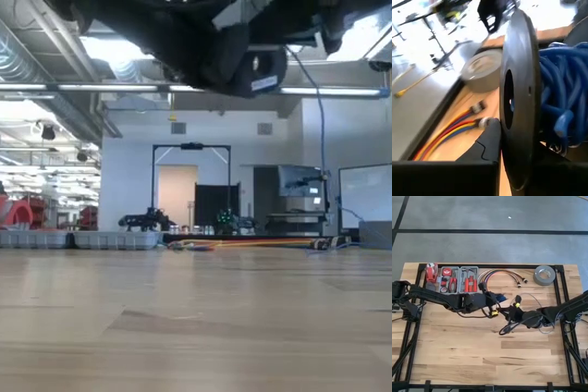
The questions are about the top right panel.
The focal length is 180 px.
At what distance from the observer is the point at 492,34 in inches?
105.44

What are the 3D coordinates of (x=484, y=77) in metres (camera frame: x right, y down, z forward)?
(-0.014, -0.053, 0.450)

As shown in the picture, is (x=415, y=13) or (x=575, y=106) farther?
(x=415, y=13)

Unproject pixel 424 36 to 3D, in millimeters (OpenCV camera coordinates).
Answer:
(-1569, -1462, 4138)

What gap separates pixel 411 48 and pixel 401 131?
2722 mm

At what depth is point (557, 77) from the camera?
0.079 metres

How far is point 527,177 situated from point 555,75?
45mm

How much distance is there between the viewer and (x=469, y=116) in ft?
1.393

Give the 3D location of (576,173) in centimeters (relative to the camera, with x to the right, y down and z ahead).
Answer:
(1.7, 1.5, 3.6)

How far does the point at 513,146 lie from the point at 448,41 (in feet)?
11.912

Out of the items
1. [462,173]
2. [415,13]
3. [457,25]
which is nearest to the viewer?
[462,173]

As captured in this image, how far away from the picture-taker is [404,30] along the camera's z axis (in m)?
4.012

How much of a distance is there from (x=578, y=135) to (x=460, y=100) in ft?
1.431

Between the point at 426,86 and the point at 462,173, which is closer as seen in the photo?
the point at 462,173

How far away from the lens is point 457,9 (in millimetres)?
3166

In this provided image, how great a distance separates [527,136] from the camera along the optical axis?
61 millimetres

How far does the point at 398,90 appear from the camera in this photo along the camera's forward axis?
269.7 cm

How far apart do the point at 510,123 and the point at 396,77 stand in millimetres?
3556

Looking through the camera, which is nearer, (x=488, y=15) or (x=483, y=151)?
(x=483, y=151)

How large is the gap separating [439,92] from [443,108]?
5.935 ft

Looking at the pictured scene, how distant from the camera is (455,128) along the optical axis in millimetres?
409

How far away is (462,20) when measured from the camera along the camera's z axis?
3319mm

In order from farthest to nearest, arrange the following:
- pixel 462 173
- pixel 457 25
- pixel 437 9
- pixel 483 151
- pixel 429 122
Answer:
1. pixel 457 25
2. pixel 437 9
3. pixel 429 122
4. pixel 483 151
5. pixel 462 173
